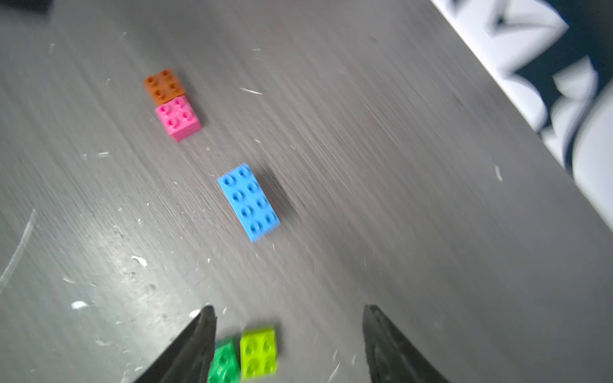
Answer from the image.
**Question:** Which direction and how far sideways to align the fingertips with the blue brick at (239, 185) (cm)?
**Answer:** 5.7 cm to the left

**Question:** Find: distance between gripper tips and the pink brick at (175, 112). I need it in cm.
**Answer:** 22.7 cm

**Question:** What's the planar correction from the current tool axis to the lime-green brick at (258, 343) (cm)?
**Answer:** 3.7 cm to the left and 11.8 cm down

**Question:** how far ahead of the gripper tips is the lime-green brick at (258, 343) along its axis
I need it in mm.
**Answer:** 57 mm

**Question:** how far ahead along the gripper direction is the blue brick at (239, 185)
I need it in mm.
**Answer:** 121 mm

